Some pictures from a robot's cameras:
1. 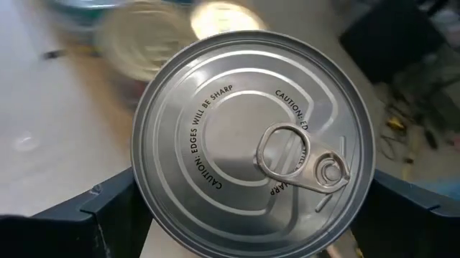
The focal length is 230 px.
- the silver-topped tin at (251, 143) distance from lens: 0.075 m
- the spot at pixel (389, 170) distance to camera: 1.917 m
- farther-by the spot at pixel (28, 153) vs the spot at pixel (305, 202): 0.245 m
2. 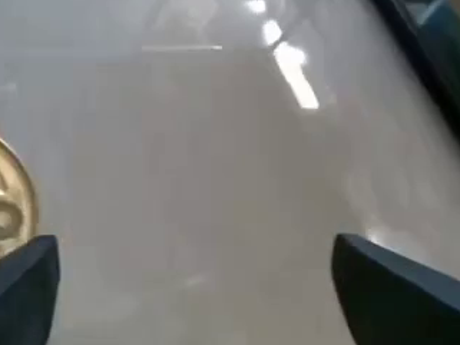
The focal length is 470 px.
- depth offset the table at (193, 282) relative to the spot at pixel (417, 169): -0.162 m
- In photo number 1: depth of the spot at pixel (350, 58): 2.247 m
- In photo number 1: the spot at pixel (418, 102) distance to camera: 2.507 m
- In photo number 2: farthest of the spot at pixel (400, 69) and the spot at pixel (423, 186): The spot at pixel (400, 69)
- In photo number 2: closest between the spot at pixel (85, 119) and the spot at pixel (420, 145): The spot at pixel (85, 119)
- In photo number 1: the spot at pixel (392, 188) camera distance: 0.072 m
